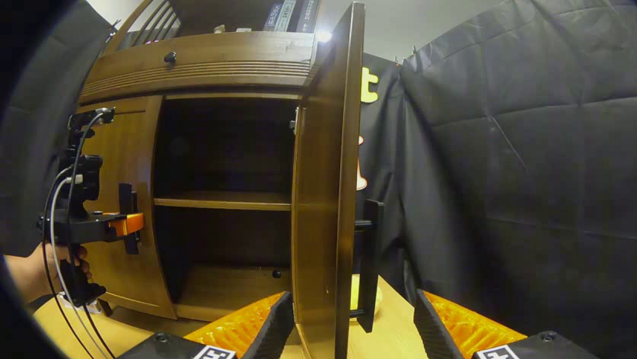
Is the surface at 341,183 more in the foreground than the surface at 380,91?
yes
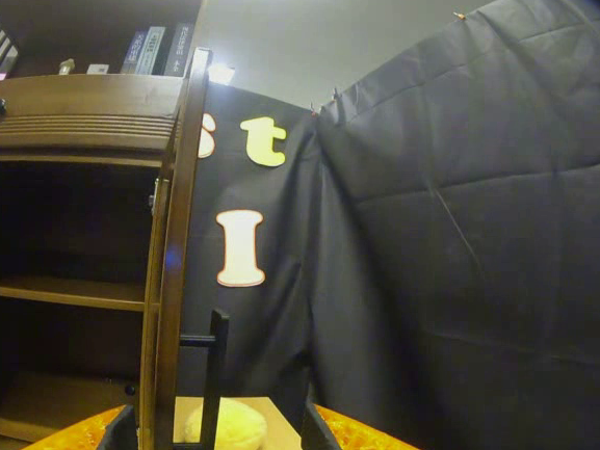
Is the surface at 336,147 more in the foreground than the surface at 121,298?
no
